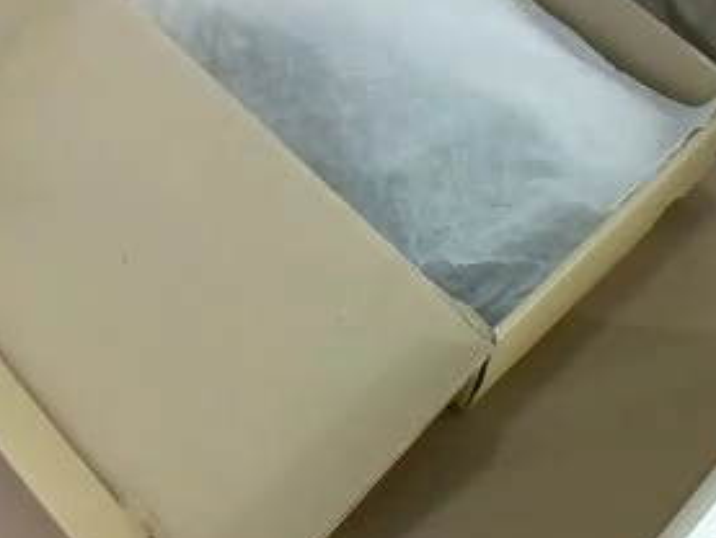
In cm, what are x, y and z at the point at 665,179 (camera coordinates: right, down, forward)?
(15.3, -4.5, 45.0)

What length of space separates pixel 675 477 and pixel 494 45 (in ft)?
0.870

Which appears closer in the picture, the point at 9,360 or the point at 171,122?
the point at 171,122

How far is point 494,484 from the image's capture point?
19.83 inches

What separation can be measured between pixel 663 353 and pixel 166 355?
11.28 inches

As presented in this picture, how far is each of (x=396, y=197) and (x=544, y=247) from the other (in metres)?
0.082

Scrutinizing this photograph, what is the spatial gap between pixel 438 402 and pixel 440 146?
0.481ft

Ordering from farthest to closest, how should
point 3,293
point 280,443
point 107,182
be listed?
point 3,293, point 107,182, point 280,443

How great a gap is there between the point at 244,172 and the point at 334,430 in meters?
0.132

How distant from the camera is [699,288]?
55.4 cm

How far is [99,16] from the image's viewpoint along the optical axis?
1.618 feet

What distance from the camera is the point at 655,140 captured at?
0.482 metres

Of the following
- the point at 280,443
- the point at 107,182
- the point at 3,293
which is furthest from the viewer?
the point at 3,293

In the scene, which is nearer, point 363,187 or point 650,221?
point 363,187

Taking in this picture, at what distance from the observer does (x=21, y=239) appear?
1.703 feet

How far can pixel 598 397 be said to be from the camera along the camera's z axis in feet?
1.724

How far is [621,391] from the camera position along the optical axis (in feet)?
1.727

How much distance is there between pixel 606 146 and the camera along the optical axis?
1.540 ft

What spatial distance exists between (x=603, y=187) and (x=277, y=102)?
186 millimetres

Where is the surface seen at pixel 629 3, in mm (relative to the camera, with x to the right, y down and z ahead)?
(152, -152, 504)

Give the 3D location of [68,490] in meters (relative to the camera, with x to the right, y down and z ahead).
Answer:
(-0.156, 0.116, 0.477)

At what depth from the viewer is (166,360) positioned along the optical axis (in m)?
0.478
